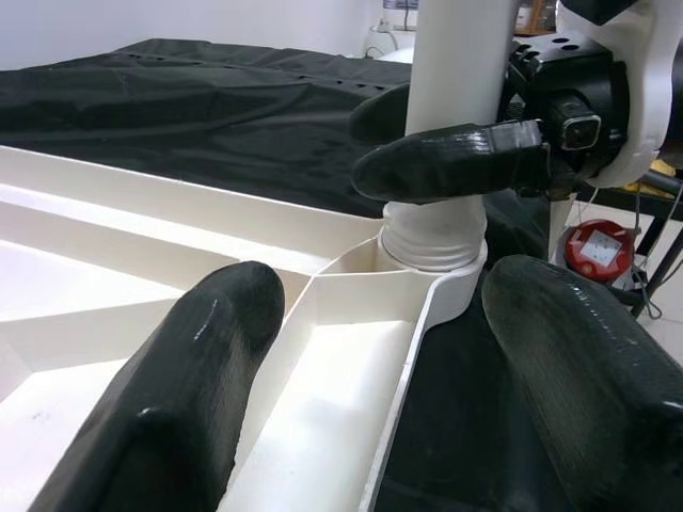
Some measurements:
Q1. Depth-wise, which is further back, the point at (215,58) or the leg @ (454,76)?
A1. The point at (215,58)

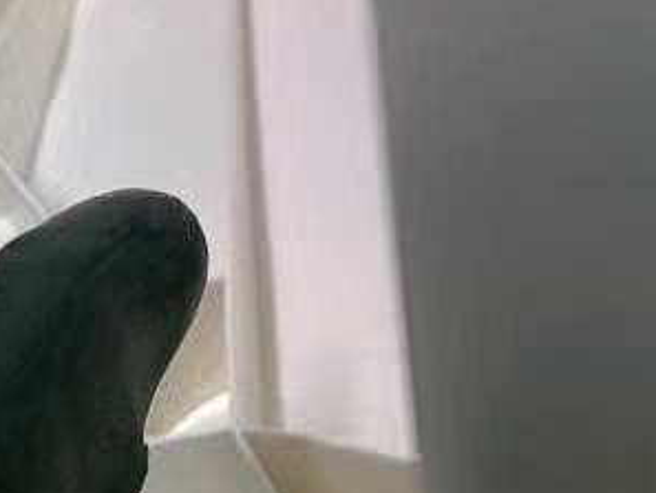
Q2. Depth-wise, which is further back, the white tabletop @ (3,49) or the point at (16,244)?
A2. The white tabletop @ (3,49)

